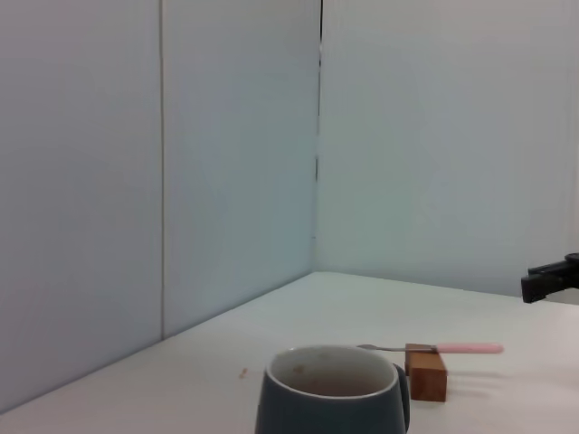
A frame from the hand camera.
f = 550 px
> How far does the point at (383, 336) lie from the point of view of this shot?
Approx. 0.650 meters.
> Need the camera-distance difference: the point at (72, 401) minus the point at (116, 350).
Approx. -0.085 meters.
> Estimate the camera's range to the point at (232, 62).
Approx. 0.697 meters.
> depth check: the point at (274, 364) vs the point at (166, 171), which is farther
The point at (166, 171).
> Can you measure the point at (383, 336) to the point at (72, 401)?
Approx. 0.345 meters.
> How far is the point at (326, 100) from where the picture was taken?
Approx. 0.937 meters.
